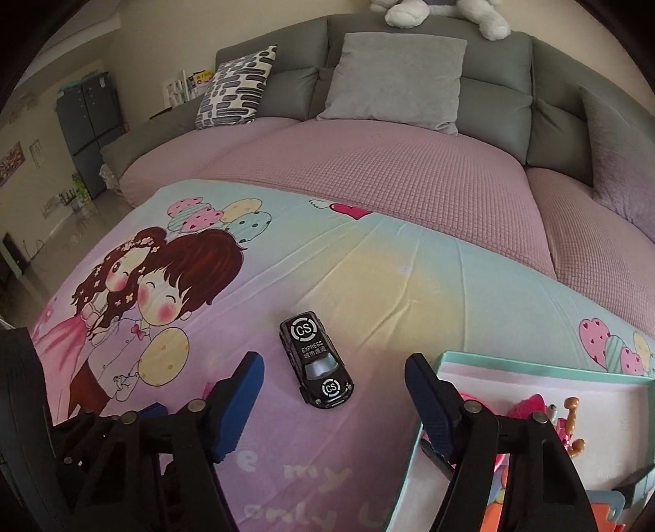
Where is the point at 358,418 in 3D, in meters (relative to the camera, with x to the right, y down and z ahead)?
(0.018, 0.086, 0.152)

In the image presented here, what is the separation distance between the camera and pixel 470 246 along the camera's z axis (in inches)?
9.72

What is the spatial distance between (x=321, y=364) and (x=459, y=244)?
199 millimetres

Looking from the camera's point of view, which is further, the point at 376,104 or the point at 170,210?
the point at 376,104

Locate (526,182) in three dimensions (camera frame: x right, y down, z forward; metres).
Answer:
(0.459, -0.252, 0.423)

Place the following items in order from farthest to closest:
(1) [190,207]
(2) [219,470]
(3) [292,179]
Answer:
(3) [292,179] > (1) [190,207] > (2) [219,470]

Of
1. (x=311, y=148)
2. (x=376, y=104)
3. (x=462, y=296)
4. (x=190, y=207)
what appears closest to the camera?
(x=462, y=296)

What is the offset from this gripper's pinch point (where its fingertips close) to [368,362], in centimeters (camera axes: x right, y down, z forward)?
(2.5, 1.7, 4.7)

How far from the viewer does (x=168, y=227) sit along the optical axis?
1.013 ft

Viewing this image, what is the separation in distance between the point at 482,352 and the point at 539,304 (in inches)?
3.75

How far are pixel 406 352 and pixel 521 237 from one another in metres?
0.259

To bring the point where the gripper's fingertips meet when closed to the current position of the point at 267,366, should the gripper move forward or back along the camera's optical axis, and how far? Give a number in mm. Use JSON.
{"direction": "forward", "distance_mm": 51}

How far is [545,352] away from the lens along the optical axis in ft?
0.509

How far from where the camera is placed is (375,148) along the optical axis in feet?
1.409

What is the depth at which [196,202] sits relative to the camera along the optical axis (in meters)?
0.350

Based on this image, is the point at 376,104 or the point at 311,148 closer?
the point at 311,148

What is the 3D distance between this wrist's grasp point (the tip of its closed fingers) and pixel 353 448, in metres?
0.068

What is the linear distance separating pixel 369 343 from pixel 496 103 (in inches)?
31.46

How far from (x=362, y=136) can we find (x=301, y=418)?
53.8cm

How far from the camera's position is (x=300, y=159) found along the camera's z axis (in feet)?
1.410

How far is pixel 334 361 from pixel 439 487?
0.371 feet

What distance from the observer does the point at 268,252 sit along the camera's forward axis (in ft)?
0.839

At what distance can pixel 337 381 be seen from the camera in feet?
0.506

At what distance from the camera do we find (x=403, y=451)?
134 mm

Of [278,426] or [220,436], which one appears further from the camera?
[278,426]

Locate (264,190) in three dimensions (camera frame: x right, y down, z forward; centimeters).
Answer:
(-10.5, -15.5, 36.2)

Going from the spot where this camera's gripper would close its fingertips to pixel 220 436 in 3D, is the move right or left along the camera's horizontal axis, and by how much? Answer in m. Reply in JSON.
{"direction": "left", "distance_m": 0.036}
